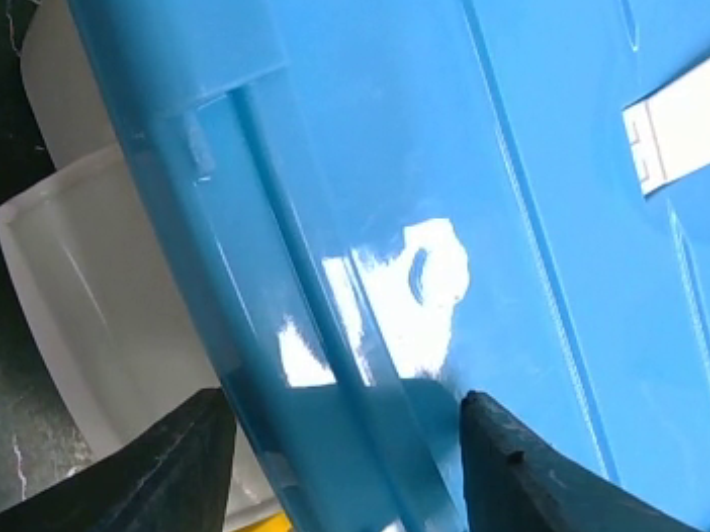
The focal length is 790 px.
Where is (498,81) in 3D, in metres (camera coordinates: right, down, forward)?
(0.027, -0.035, 0.151)

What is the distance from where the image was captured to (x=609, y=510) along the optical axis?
0.087 metres

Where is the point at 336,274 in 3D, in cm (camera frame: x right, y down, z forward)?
(-0.3, 0.1, 13.1)

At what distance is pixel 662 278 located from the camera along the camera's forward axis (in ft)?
0.585

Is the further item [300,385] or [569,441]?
[569,441]

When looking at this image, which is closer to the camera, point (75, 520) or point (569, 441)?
point (75, 520)

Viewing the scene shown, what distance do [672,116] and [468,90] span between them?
0.058m

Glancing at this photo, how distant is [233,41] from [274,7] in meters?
0.011

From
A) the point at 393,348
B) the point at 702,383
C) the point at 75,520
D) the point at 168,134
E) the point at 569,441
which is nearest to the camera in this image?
the point at 75,520

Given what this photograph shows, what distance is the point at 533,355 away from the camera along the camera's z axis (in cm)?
15.7

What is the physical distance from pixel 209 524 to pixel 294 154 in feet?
0.198

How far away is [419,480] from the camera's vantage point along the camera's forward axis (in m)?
0.140

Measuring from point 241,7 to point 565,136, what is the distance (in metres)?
0.074

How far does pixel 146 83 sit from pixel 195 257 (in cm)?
2.7

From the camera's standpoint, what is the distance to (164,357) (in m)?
0.151

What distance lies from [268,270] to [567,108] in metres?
0.075

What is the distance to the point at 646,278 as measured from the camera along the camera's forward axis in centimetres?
17.5

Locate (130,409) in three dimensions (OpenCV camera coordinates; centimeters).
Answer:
(-4.3, 2.8, 14.9)

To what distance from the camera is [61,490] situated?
3.65 inches

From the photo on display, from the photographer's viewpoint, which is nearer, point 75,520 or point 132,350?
point 75,520

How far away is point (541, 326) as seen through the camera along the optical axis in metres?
0.159

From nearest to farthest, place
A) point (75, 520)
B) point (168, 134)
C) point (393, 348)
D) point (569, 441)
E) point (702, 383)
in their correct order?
1. point (75, 520)
2. point (168, 134)
3. point (393, 348)
4. point (569, 441)
5. point (702, 383)

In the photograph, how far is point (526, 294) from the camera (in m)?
0.156
